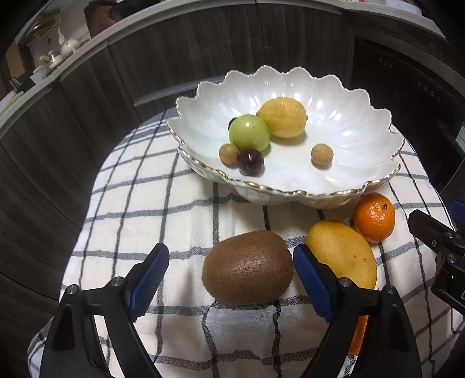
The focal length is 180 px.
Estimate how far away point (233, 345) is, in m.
0.10
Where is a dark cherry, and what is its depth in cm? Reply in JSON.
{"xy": [250, 159], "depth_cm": 18.1}
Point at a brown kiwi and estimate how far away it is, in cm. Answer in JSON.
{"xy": [249, 268], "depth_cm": 10.0}
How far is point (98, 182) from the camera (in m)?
0.25
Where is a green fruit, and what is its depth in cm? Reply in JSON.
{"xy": [249, 133], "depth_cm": 18.7}
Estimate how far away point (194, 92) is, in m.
0.65
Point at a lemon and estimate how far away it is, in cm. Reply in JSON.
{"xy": [284, 116], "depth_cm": 18.6}
